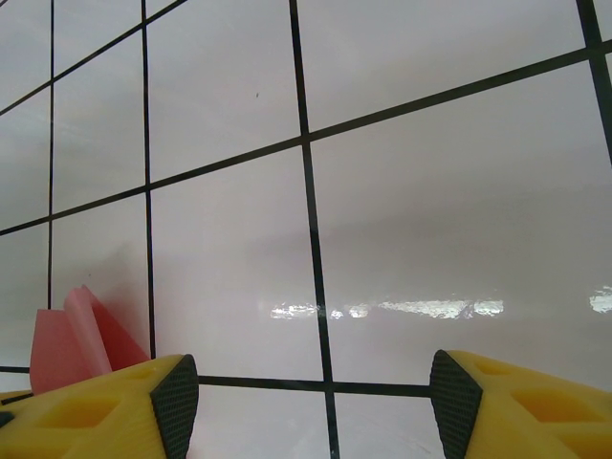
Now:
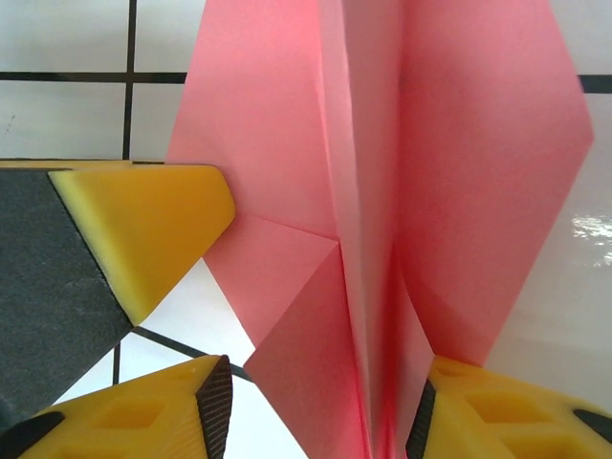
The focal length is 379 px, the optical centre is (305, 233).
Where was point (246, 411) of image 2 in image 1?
out of view
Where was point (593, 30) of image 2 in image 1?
[221, 355]
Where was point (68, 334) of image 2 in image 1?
out of view
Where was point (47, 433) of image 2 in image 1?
on the gripper
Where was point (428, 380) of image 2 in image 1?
on the gripper
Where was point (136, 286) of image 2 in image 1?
out of view
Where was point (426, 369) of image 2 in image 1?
on the gripper
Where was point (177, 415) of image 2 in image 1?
on the gripper
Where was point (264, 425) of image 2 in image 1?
out of view
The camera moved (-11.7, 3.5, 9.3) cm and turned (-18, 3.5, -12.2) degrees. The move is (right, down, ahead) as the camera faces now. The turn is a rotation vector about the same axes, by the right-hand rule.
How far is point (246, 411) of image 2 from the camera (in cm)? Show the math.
Match in image 1: out of view, so can't triangulate
Depth by eye ~ 13.6 cm
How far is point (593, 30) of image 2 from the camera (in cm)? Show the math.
Match in image 1: (221, 355)
Lens distortion: small
With the camera's turn undone = (221, 355) rotated by (18, -3.5, 12.2) degrees = (189, 212)
Shift in x = 189 - 593 = -404 px
Pixels from centre = 189 - 305 = -116 px
Depth = (focal length * move right - pixels from centre * move ahead) / shift = (379 * (-11.7) - (-116) * 9.3) / (-404) = (-4434.3 - (-1078.8)) / (-404) = -3355.5 / (-404) = 8.3 cm
